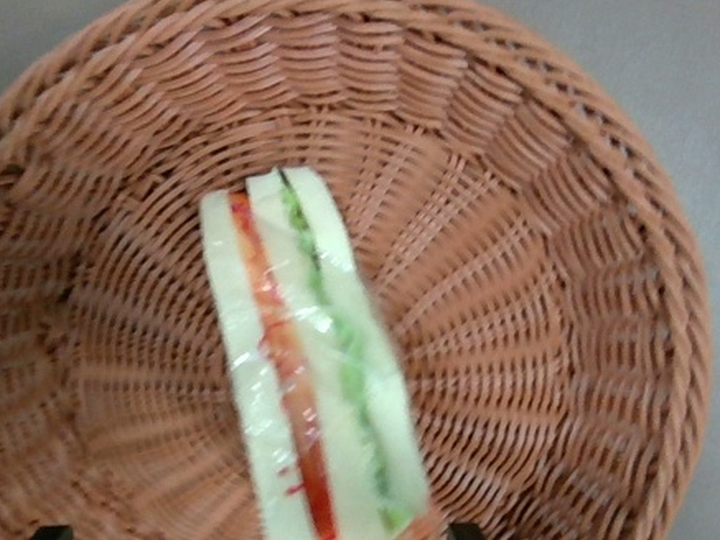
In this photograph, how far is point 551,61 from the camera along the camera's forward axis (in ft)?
0.695

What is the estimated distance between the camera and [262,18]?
215mm

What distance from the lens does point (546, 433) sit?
273 mm

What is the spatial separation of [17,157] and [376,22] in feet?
0.427

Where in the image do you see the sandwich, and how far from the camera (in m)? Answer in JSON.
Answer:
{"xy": [312, 379], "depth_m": 0.180}

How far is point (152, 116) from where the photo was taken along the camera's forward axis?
9.48 inches

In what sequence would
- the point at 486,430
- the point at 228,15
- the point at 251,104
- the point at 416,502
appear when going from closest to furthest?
the point at 416,502 < the point at 228,15 < the point at 251,104 < the point at 486,430

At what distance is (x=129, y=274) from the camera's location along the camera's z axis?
10.35 inches

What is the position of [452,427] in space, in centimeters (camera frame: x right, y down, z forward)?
(3.9, 6.8, 27.1)

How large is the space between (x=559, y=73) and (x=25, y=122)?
0.578 ft

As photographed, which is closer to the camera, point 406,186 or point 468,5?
point 468,5

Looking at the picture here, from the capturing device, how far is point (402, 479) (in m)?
0.169

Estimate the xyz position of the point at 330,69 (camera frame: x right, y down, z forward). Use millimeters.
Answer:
(-11, -72, 236)

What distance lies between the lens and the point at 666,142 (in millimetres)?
267

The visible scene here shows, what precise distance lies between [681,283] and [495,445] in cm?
10.1

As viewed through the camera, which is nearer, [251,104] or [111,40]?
[111,40]

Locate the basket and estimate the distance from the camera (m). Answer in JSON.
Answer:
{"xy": [551, 249], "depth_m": 0.260}

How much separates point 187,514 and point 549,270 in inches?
7.54

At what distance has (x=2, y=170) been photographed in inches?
8.60
